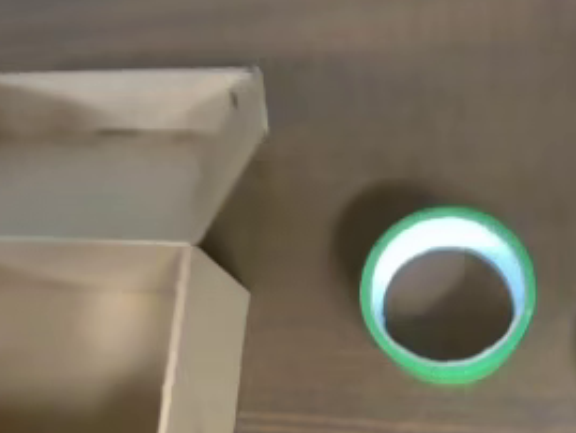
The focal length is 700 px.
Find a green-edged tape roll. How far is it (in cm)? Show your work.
Pixel: (448, 228)
Edges: (387, 231), (511, 355)
Apparent size = sqrt((511 - 387)^2 + (355 - 231)^2) = 175 px
Real size: about 9.1 cm
Distance from the camera = focal length * real size / apparent size = 700 * 9.1 / 175 = 36.4 cm
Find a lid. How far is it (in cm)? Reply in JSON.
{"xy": [50, 153], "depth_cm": 44.7}
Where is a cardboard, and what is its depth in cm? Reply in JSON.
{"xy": [39, 356], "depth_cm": 45.0}
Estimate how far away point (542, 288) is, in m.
0.401
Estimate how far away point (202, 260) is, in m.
0.349
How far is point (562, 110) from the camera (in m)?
0.425
